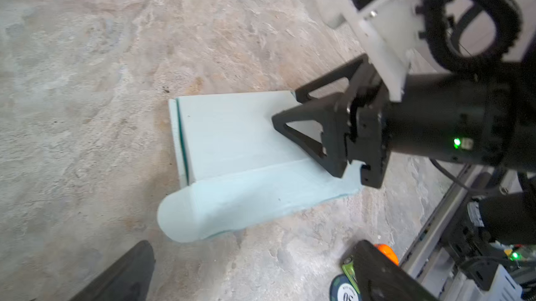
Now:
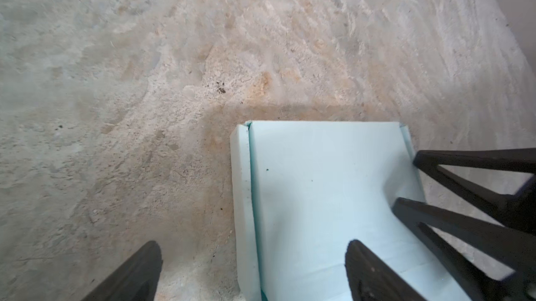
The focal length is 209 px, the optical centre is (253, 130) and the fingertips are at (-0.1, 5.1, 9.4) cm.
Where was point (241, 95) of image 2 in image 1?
[181, 92]
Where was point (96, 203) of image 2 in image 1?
[80, 165]
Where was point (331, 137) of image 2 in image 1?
[236, 102]
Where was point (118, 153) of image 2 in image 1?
[95, 134]
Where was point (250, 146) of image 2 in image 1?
[177, 109]
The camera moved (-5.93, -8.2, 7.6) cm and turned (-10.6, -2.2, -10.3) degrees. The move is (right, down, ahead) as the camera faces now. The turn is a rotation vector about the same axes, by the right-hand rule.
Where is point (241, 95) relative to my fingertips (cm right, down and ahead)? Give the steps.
Match in image 1: (181, 92)
Lens distortion: small
Without the rotation = (181, 92) rotated by (10.6, 2.2, 10.3) degrees = (198, 39)
Shift in y = 39 − 95 = -56 px
Pixels from centre = 39 − 130 = -91 px
Depth = (focal length × move down − pixels from centre × move ahead) / shift = (209 × (-8.2) − (-91) × 7.6) / (-56) = (-1713.8 − (-691.6)) / (-56) = -1022.2 / (-56) = 18.3 cm
Right of the camera ≈ -1.0 cm
Down from the camera ≈ -2.9 cm
Offset = (right, down, depth) − fingertips = (-1.0, -2.9, 18.3) − (-0.1, 5.1, 9.4) = (-0.9, -8.0, 8.9) cm
Between the fingers? no
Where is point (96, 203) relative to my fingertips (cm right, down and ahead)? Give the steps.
Match in image 1: (80, 165)
Lens distortion: small
Without the rotation = (80, 165) rotated by (10.6, 2.2, 10.3) degrees = (93, 96)
Shift in y = 96 − 203 = -107 px
Pixels from centre = 96 − 130 = -34 px
Depth = (focal length × move down − pixels from centre × move ahead) / shift = (209 × (-8.2) − (-34) × 7.6) / (-107) = (-1713.8 − (-258.4)) / (-107) = -1455.4 / (-107) = 13.6 cm
Right of the camera ≈ -10.2 cm
Down from the camera ≈ 4.3 cm
Offset = (right, down, depth) − fingertips = (-10.2, 4.3, 13.6) − (-0.1, 5.1, 9.4) = (-10.1, -0.8, 4.2) cm
Between the fingers? no
